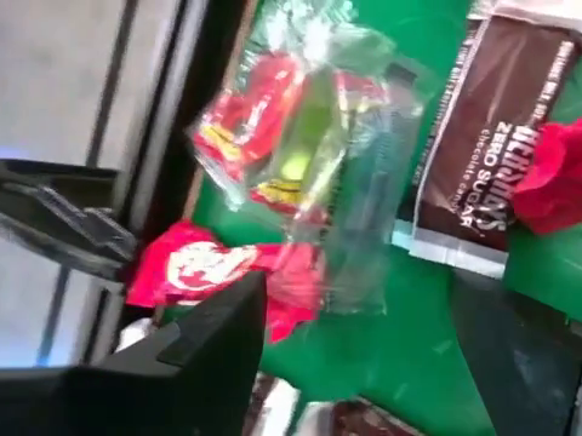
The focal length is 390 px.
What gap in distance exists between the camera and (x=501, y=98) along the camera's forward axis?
9.4cm

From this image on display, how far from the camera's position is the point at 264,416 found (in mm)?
135

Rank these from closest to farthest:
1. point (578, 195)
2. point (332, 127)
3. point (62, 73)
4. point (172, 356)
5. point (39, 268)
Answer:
point (172, 356) < point (578, 195) < point (332, 127) < point (62, 73) < point (39, 268)

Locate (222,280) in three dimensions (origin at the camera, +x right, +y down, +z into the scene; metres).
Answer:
(-0.021, 0.020, 0.126)

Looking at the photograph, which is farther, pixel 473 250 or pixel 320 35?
pixel 320 35

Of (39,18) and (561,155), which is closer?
(561,155)

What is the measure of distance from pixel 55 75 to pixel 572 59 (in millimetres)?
2041

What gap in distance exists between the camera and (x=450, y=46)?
0.349 feet

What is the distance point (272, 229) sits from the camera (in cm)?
13.6

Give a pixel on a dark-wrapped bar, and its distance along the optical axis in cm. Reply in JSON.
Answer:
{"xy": [496, 135], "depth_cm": 9.4}

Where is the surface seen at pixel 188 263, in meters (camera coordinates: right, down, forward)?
(-0.034, 0.015, 0.138)

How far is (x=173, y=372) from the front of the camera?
58 millimetres

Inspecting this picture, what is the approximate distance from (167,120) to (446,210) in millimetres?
103

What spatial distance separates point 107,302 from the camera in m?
0.167

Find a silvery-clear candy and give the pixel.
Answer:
[309, 135]

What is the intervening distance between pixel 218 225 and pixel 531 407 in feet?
0.369

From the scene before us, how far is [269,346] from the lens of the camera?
14.1cm

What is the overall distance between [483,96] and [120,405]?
9.8 cm

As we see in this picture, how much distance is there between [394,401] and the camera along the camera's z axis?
118 millimetres
